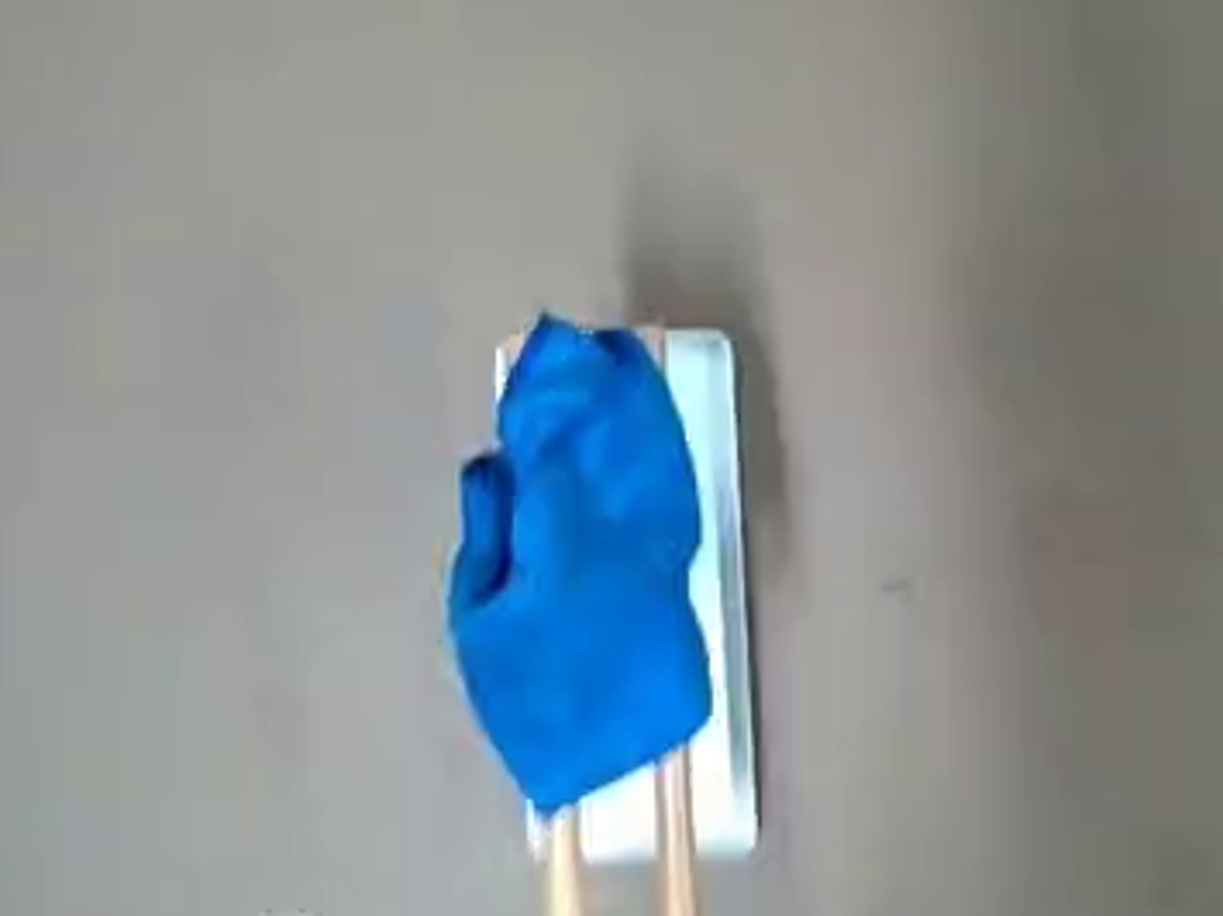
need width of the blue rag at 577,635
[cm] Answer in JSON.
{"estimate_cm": 8.2}
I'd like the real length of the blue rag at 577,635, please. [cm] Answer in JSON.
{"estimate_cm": 16.3}
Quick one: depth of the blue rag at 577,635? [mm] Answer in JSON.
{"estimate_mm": 443}
